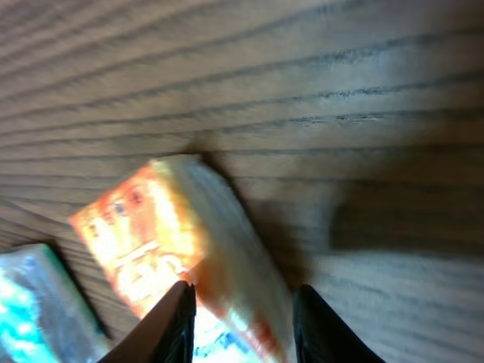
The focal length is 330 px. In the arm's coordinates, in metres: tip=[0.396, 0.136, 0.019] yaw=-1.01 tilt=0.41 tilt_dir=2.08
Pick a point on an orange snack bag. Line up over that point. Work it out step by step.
Orange snack bag: pixel (165, 231)
Spot straight below the gripper: (254, 294)
Offset right in the picture ≈ -0.025 m
Offset up in the picture ≈ 0.019 m
Picture right, in the arm's axes = (cos(yaw), sin(yaw)) = (cos(-1.01), sin(-1.01)) = (0.532, -0.847)
Picture up, in the arm's axes = (-sin(yaw), cos(yaw)) = (0.847, 0.532)
Move = offset right · picture right + offset up · picture up = -0.025 · (0.532, -0.847) + 0.019 · (0.847, 0.532) = (0.003, 0.031) m
Goal = tip + move = (0.396, 0.136) + (0.003, 0.031) = (0.399, 0.167) m
Length of the move = √(0.003² + 0.031²) = 0.031 m
Lined up before moving (within 0.02 m)? 0.031 ≥ 0.02, so no
